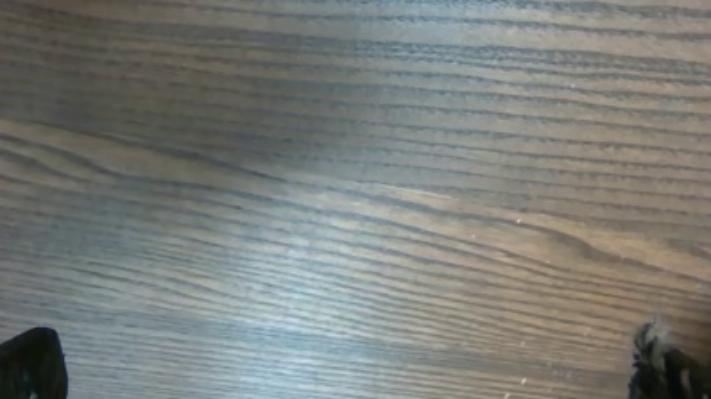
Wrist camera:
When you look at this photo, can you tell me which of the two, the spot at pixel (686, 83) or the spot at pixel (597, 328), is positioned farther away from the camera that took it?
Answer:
The spot at pixel (597, 328).
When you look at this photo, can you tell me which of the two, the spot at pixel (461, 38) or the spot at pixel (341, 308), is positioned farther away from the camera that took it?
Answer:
The spot at pixel (341, 308).
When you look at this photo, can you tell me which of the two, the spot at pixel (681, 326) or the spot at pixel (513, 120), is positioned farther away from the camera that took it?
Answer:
The spot at pixel (681, 326).
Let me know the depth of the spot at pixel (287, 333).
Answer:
251 millimeters.
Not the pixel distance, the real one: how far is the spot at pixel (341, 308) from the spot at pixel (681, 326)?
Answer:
165 millimeters.
